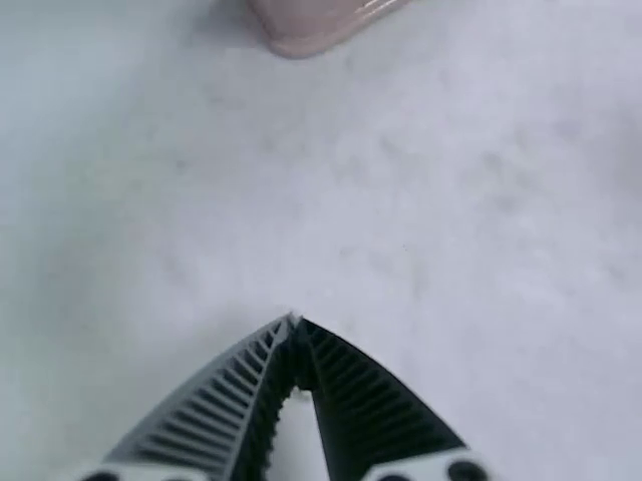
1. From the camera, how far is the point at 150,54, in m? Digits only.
0.210
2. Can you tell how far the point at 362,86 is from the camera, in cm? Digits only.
18.2
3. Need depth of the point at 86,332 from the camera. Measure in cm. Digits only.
17.4
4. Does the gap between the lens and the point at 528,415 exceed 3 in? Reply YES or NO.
YES
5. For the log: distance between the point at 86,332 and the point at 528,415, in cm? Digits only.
15.7
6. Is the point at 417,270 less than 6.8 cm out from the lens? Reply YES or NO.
NO
